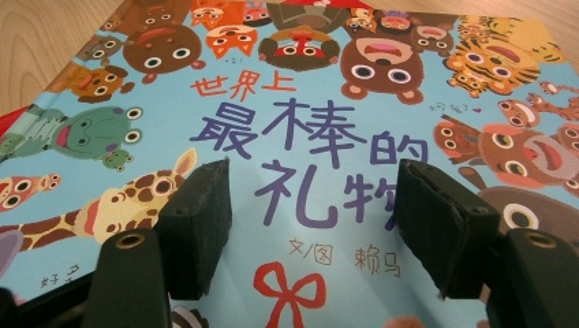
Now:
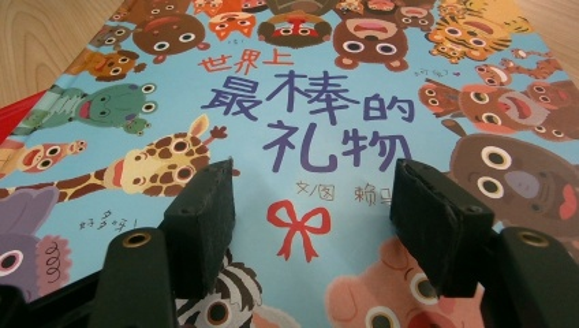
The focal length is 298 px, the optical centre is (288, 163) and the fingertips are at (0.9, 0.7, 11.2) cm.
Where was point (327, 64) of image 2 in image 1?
[332, 92]
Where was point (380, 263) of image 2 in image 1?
out of view
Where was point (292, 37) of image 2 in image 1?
[296, 58]
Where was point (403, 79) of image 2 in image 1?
[417, 115]
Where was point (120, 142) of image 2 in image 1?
[97, 179]
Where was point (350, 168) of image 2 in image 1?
[352, 225]
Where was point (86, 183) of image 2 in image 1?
[55, 229]
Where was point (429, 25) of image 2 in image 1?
[448, 49]
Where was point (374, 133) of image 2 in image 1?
[381, 181]
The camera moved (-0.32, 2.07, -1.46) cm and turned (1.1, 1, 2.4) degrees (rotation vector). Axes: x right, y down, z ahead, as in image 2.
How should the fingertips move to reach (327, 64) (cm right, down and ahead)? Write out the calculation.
Same point in image 1: (332, 92)
Lens distortion: small
With the camera's turn undone = (332, 92) rotated by (-1.1, -1, -2.4) degrees = (324, 97)
Disparity in y = 97 − 64 = 33 px
Pixels from centre = 97 − 163 = -66 px
Depth = (focal length × move down − pixels from centre × move ahead) / disparity = (298 × 2.07 − (-66) × (-1.46)) / 33 = (616.86 − 96.36) / 33 = 520.5 / 33 = 15.8 cm
Right of the camera = (x − centre x) × depth / focal length = (327 − 288) × 15.8 / 298 = 2.1 cm
Down from the camera = (y − centre y) × depth / focal length = (64 − 163) × 15.8 / 298 = -5.2 cm
From the fingertips = (right, down, depth) − fingertips = (2.1, -5.2, 15.8) − (0.9, 0.7, 11.2) = (1.2, -5.9, 4.6) cm
Is that point where the fingertips would close? no
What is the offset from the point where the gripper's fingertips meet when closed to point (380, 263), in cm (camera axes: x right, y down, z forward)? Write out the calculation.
Same point in image 1: out of view, so can't triangulate
Estimated depth ≈ 9.8 cm
Right of the camera = (x − centre x) × depth / focal length = (380 − 288) × 9.8 / 298 = 3.0 cm
Down from the camera = (y − centre y) × depth / focal length = (263 − 163) × 9.8 / 298 = 3.3 cm
From the fingertips = (right, down, depth) − fingertips = (3.0, 3.3, 9.8) − (0.9, 0.7, 11.2) = (2.1, 2.6, -1.4) cm
Is that point where the fingertips would close? no
